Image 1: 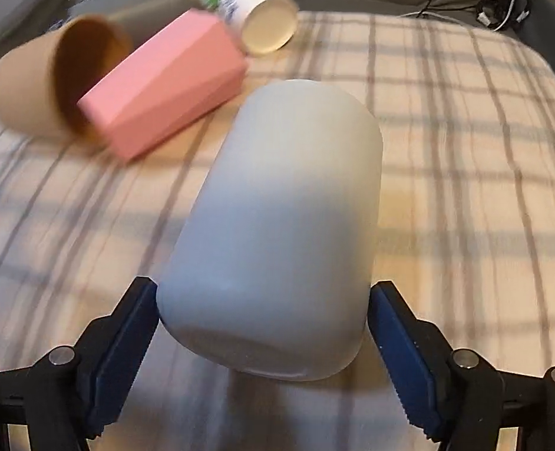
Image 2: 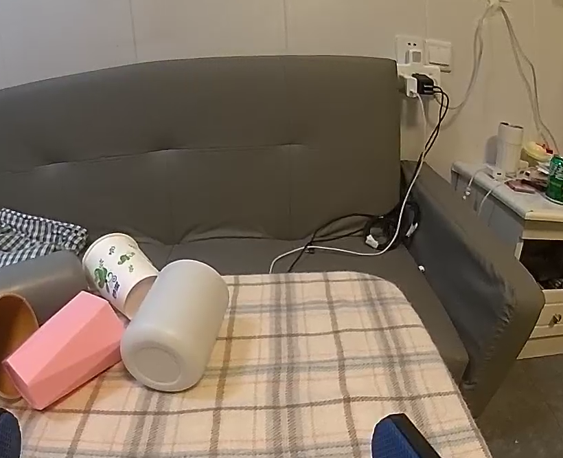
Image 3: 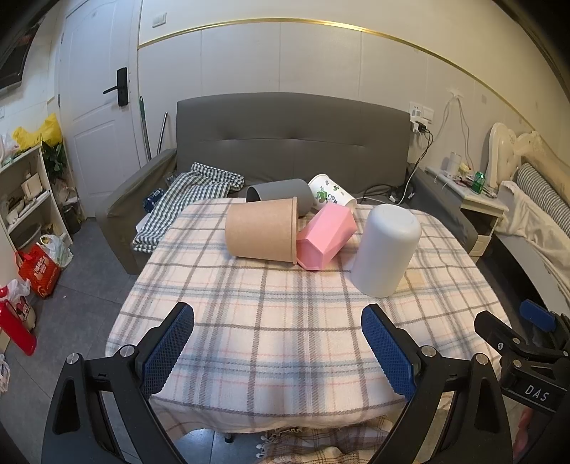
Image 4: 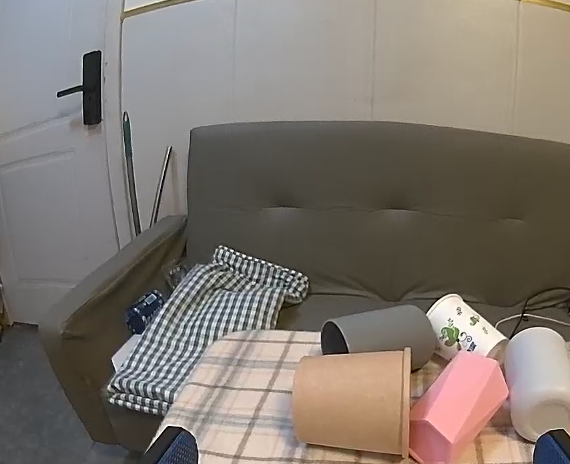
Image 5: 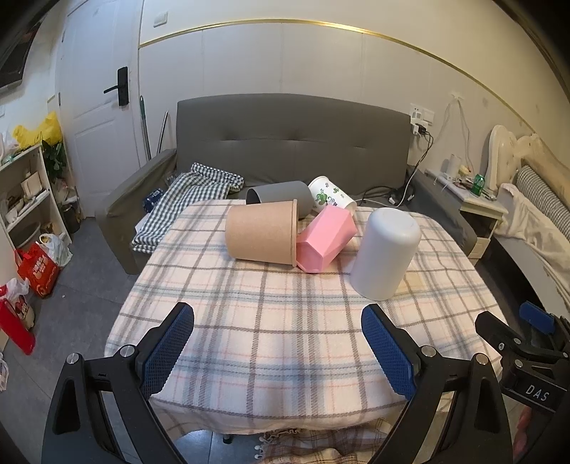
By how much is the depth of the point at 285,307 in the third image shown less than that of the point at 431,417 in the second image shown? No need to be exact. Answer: 5 cm
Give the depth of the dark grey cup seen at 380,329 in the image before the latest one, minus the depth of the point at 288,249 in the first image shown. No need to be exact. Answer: 28 cm
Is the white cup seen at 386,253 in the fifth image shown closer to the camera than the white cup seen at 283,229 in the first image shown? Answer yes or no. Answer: No
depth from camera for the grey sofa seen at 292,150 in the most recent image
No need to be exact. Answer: 93 cm
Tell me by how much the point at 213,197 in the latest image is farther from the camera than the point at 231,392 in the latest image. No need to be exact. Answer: 63 cm
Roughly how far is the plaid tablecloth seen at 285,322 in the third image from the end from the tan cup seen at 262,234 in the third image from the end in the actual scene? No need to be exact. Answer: 10 cm
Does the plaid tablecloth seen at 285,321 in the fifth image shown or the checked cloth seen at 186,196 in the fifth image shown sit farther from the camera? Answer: The checked cloth
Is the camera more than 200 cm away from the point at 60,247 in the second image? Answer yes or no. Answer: No
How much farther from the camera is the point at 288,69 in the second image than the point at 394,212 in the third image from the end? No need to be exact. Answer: 74 cm
